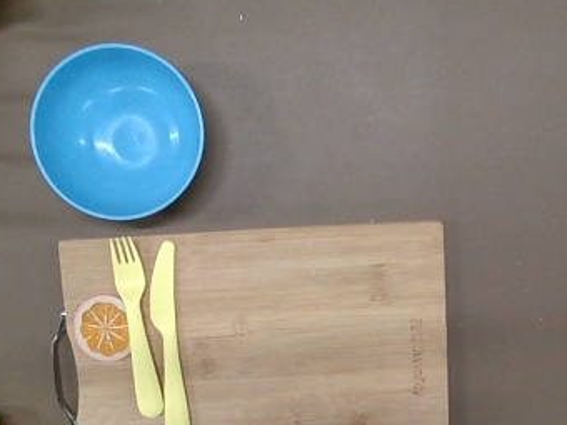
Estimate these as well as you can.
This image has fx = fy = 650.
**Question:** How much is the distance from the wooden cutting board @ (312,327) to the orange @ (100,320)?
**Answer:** The orange @ (100,320) lies at a distance from the wooden cutting board @ (312,327) of about 0.183 meters.

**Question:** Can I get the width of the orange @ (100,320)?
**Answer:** The estimated width of the orange @ (100,320) is 0.047 meters.

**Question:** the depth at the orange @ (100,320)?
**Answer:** In this image, the depth of the orange @ (100,320) is roughly 0.557 meters.

